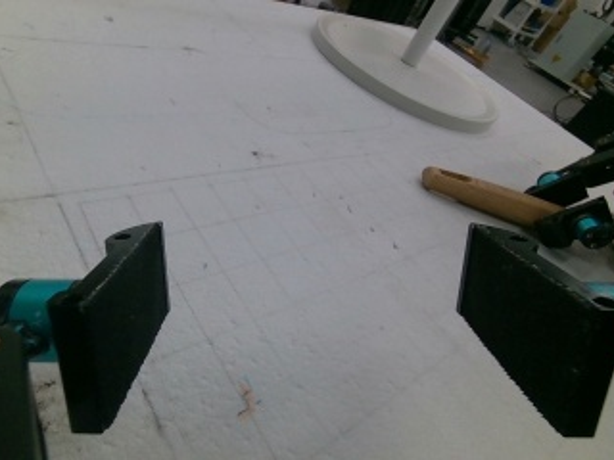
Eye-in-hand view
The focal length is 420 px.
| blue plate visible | No |
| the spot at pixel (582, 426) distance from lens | 73mm |
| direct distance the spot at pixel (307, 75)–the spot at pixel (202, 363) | 283mm |
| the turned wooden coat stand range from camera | Not in the image |
